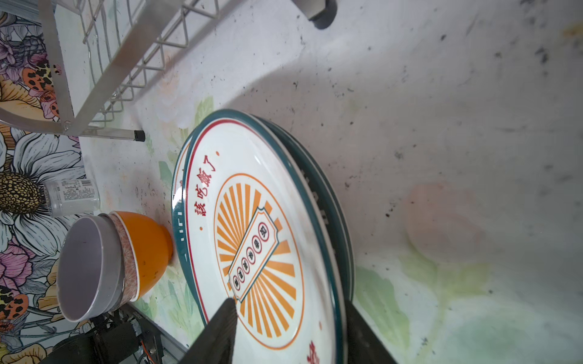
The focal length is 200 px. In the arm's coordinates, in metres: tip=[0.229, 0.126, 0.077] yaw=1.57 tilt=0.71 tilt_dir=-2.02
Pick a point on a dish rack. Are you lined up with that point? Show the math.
Dish rack: at (128, 39)
Where the gripper would land if lowered straight down: (309, 284)
Gap right in the picture ≈ -0.088 m
Gap up in the picture ≈ 0.123 m
Picture right, in the arm's axes = (cos(yaw), sin(yaw)) = (cos(1.57), sin(1.57)) = (0.001, 1.000)
Picture up, in the arm's axes = (-sin(yaw), cos(yaw)) = (-1.000, 0.001)
Move = gap right · picture right + gap up · picture up = -0.088 · (0.001, 1.000) + 0.123 · (-1.000, 0.001) = (-0.123, -0.088) m
New position = tip + move = (0.229, 0.126) + (-0.123, -0.088) = (0.106, 0.038) m
Length of the move = √((-0.123)² + (-0.088)²) = 0.151 m
Lined up (within 0.02 m)? 0.151 ≥ 0.02, so no
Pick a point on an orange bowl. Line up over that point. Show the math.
Orange bowl: at (150, 240)
Where the gripper would land if lowered straight down: (309, 284)
Gap right in the picture ≈ -0.242 m
Gap up in the picture ≈ -0.038 m, ignoring height (the point only appears above the landing spot because of the viewpoint)
Picture right, in the arm's axes = (cos(yaw), sin(yaw)) = (cos(1.57), sin(1.57)) = (0.001, 1.000)
Picture up, in the arm's axes = (-sin(yaw), cos(yaw)) = (-1.000, 0.001)
Move = gap right · picture right + gap up · picture up = -0.242 · (0.001, 1.000) + (-0.038) · (-1.000, 0.001) = (0.038, -0.242) m
New position = tip + move = (0.229, 0.126) + (0.038, -0.242) = (0.267, -0.116) m
Length of the move = √(0.038² + (-0.242)²) = 0.245 m
Lined up before moving (within 0.02 m)? 0.245 ≥ 0.02, so no
